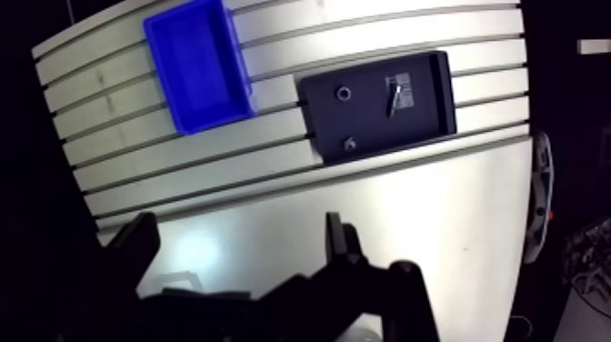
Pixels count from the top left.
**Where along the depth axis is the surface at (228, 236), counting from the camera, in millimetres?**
560 millimetres

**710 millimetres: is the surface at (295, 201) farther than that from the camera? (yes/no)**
no

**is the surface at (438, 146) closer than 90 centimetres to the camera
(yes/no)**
yes

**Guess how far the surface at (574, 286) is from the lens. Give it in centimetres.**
167.0 centimetres

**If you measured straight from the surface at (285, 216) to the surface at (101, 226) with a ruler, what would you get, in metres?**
0.337 metres

